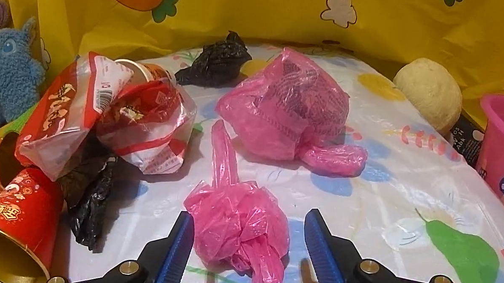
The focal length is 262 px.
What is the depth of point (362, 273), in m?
0.07
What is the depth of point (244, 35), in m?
0.42
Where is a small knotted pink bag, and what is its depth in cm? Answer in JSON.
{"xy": [238, 228], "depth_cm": 13.6}
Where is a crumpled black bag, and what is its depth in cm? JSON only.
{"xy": [215, 61], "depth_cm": 33.8}
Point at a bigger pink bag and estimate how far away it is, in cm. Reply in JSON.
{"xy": [287, 106], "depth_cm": 19.4}
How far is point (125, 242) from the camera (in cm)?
17.2
